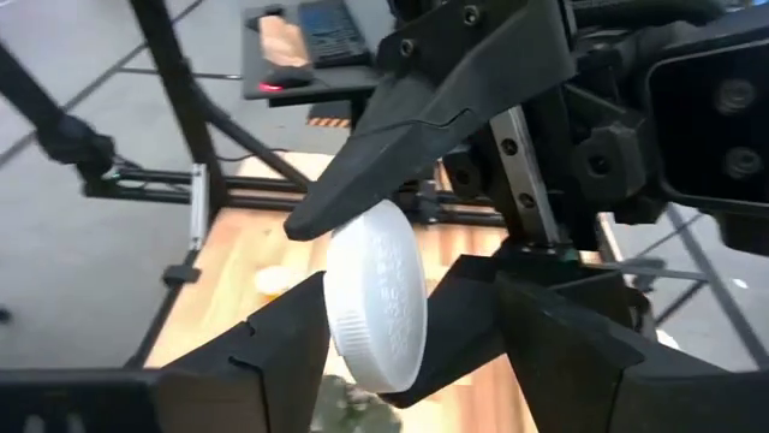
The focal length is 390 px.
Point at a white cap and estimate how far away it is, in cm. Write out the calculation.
Location: (375, 290)
Opposite edges: (366, 211), (386, 391)
Size in pixels = √((386 − 366)² + (391 − 211)²) = 181 px
Actual size ≈ 3.8 cm
Depth = focal length × actual size / size in pixels = 390 × 3.8 / 181 = 8.2 cm
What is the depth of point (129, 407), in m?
0.035
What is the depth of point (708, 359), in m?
1.482
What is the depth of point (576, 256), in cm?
13.2
